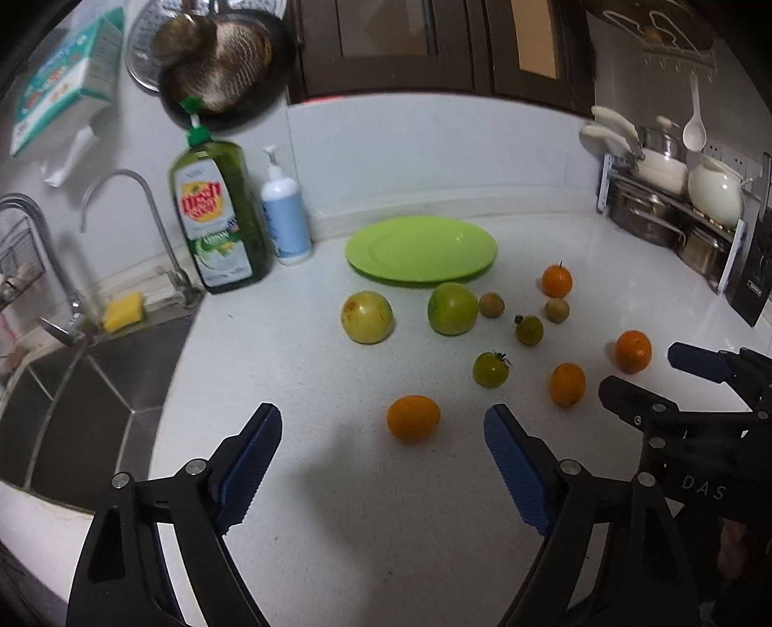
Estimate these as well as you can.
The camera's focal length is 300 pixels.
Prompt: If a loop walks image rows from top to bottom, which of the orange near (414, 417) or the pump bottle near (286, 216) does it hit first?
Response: The pump bottle

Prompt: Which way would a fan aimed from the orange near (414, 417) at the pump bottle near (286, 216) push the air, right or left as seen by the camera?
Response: Left

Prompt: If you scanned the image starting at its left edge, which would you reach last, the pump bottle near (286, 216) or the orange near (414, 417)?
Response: The orange

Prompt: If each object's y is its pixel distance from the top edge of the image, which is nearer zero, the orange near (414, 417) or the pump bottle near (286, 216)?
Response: The pump bottle

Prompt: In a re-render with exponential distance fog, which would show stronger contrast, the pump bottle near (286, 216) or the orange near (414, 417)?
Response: The orange

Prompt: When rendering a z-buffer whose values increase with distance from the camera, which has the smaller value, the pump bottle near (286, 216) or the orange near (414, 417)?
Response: The orange

